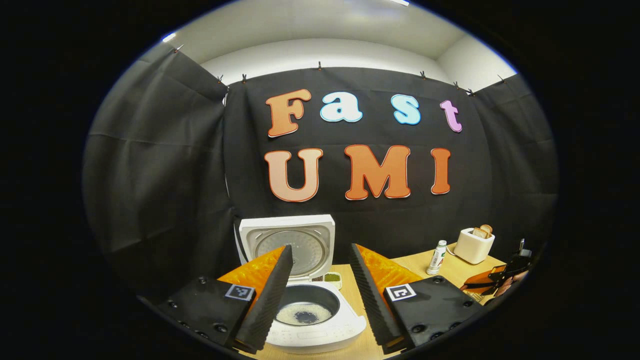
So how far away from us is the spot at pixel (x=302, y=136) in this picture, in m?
It's roughly 0.853m from the lens.

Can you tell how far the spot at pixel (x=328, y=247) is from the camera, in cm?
It's 38.7cm away.

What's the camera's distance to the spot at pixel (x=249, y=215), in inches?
It's 35.3in away.

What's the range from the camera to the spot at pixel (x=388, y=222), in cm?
Close to 78.4cm.

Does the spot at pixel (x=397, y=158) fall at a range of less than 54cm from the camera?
No.

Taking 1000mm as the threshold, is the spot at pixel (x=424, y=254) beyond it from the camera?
No.

